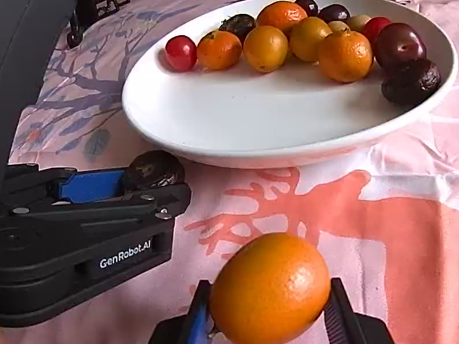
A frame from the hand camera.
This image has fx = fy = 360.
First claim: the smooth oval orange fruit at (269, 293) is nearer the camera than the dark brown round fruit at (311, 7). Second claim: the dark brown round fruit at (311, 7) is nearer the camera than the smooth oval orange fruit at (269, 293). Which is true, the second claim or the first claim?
The first claim

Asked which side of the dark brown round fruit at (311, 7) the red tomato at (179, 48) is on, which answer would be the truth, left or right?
Left

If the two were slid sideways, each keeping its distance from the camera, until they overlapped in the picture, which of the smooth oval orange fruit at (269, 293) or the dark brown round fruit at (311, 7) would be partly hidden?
The dark brown round fruit

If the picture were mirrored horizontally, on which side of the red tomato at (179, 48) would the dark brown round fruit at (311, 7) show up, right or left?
Left

